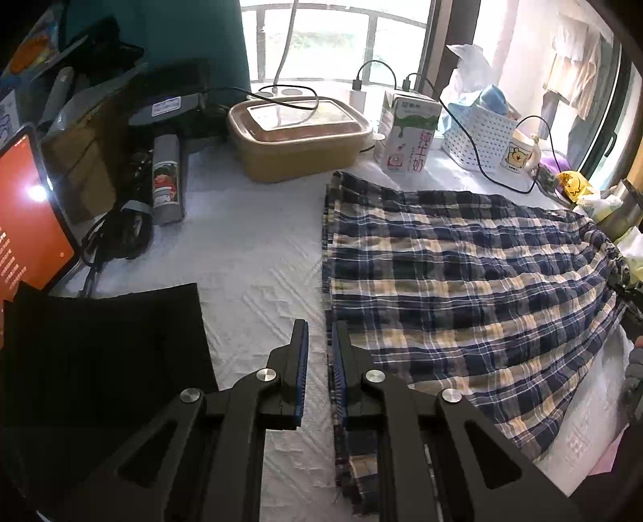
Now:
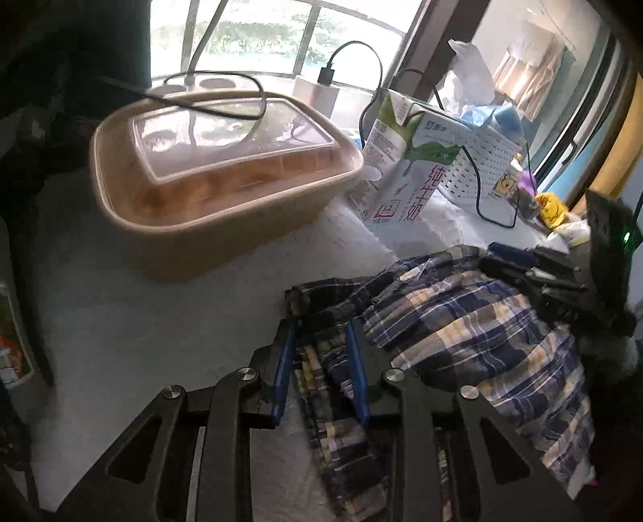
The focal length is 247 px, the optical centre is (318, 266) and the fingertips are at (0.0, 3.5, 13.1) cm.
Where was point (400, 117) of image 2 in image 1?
[390, 102]
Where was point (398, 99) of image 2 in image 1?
[389, 93]
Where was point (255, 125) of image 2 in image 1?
[312, 113]
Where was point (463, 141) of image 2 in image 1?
[439, 113]
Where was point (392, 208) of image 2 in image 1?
[399, 160]
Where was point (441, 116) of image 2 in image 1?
[412, 98]
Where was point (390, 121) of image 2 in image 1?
[387, 106]
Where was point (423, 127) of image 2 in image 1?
[401, 106]
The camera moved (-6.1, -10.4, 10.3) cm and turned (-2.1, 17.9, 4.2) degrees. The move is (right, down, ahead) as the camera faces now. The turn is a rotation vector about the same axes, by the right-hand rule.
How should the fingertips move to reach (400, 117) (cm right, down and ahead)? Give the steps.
In image 1: (390, 102)
Lens distortion: too large to triangulate
Estimated depth ≈ 13.9 cm
Right of the camera ≈ 5.5 cm
Down from the camera ≈ -10.2 cm
From the fingertips = (right, down, depth) - fingertips = (5.5, -10.2, 13.9) - (0.0, 3.5, 13.1) = (5.5, -13.7, 0.8) cm
Between the fingers? no
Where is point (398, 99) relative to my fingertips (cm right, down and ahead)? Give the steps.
In image 1: (389, 93)
Lens distortion: noticeable, but triangulation still works here
Corrected for the turn = (389, 93) rotated by (2.1, -17.9, -4.2) degrees = (298, 83)
Shift in x = 298 - 398 = -100 px
Pixels from centre = 298 - 318 = -20 px
Depth = (focal length * move right - pixels from centre * move ahead) / shift = (247 * (-6.1) - (-20) * 10.3) / (-100) = (-1506.7 - (-206)) / (-100) = -1300.7 / (-100) = 13.0 cm
Right of the camera ≈ 5.3 cm
Down from the camera ≈ -11.0 cm
From the fingertips = (right, down, depth) - fingertips = (5.3, -11.0, 13.0) - (0.0, 3.5, 13.1) = (5.3, -14.5, -0.1) cm
Between the fingers? no
